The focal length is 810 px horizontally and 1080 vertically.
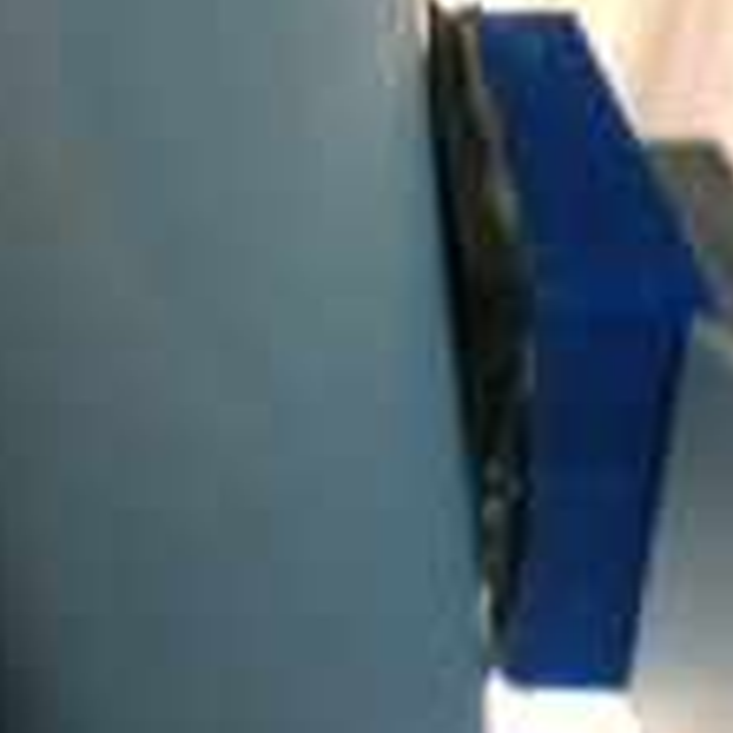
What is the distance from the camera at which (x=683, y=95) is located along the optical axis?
2.139 ft

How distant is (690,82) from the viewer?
25.58 inches

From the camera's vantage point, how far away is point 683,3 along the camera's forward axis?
63.3 cm

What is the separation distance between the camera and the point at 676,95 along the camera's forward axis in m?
0.651

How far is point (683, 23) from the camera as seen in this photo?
25.06 inches

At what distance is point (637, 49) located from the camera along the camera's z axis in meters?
0.637

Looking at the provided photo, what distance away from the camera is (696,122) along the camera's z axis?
0.659m
